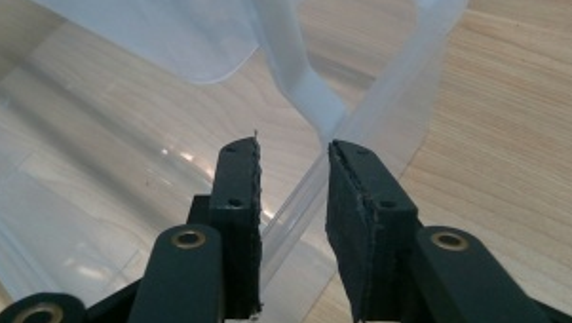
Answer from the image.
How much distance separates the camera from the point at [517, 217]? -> 7.7 inches
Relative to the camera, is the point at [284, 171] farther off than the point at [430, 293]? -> yep
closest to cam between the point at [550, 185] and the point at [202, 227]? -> the point at [202, 227]
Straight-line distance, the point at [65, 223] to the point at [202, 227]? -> 8.0 inches
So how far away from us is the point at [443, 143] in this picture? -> 8.7 inches
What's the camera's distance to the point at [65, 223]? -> 9.4 inches
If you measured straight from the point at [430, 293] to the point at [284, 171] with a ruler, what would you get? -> 6.5 inches
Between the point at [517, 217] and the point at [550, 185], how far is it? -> 0.9 inches
